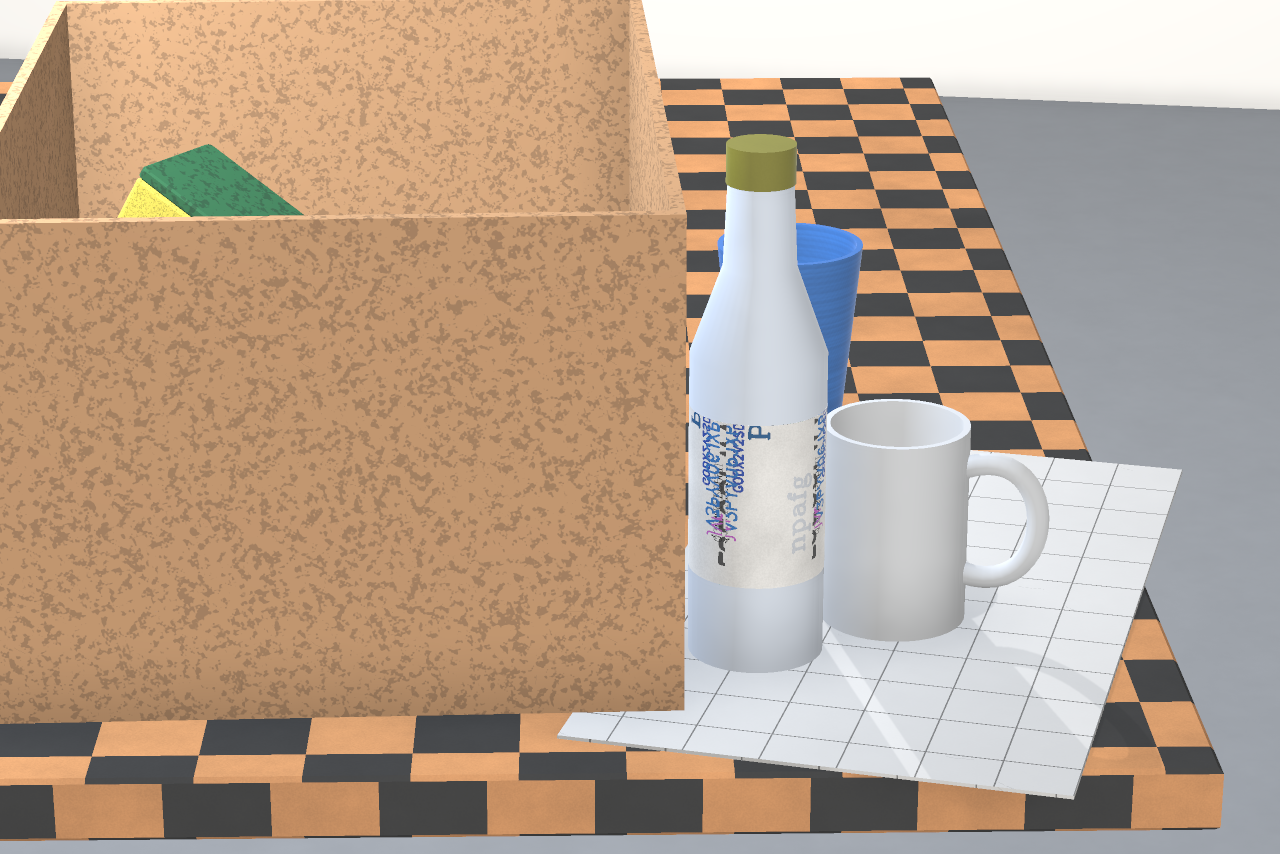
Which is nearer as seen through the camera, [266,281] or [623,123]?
[266,281]

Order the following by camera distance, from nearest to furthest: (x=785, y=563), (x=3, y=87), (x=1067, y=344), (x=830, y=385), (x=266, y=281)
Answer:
(x=266, y=281) < (x=785, y=563) < (x=830, y=385) < (x=3, y=87) < (x=1067, y=344)

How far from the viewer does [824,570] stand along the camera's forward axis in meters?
1.498

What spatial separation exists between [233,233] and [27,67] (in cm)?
28.3

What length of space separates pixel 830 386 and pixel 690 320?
0.247 m

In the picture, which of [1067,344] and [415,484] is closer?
[415,484]

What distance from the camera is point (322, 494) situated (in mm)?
1374

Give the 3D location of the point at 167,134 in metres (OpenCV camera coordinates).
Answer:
(-0.245, -0.152, 1.723)

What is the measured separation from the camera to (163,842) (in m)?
2.664

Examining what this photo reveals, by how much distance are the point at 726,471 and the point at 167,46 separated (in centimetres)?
45.3

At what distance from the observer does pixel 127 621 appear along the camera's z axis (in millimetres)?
1390

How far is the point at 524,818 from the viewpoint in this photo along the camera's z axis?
1366 millimetres

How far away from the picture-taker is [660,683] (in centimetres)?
141.1

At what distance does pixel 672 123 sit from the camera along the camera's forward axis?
7.656 feet

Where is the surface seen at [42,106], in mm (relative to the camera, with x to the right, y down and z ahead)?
(-288, -154, 1599)

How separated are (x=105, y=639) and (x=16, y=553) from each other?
53 mm

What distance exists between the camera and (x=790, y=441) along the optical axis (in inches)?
55.82
